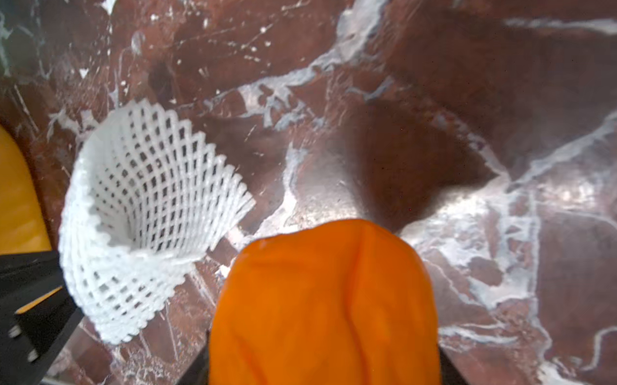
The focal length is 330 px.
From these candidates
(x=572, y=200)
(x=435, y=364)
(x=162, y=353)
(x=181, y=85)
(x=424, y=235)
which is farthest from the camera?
(x=162, y=353)

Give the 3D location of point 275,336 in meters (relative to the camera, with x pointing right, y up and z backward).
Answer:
(-0.007, -0.027, -0.071)

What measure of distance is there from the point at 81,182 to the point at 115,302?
0.051m

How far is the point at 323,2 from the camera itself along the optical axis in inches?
4.67

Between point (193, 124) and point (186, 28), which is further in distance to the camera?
point (193, 124)

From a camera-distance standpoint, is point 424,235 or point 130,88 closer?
point 424,235

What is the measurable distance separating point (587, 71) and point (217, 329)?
12.4 centimetres

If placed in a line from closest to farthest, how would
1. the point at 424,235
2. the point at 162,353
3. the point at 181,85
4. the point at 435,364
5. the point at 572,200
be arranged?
the point at 435,364 → the point at 572,200 → the point at 424,235 → the point at 181,85 → the point at 162,353

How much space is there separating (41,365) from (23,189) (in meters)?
0.131

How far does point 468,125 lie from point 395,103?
0.028m

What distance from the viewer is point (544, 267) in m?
0.127

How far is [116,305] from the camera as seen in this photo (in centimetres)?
14.8

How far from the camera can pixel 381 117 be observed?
0.422 feet

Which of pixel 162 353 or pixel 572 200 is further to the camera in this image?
pixel 162 353

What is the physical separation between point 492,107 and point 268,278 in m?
0.092

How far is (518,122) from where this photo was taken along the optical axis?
0.358 feet

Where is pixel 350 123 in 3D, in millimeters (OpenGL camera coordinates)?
(18, 27, -135)

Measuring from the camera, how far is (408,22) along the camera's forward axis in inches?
4.32

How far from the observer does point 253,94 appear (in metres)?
0.149

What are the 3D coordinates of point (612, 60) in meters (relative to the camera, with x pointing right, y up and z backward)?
(0.090, 0.037, -0.091)

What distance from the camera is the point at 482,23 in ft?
0.331

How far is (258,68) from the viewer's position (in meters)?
0.143

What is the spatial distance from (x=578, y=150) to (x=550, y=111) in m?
0.015
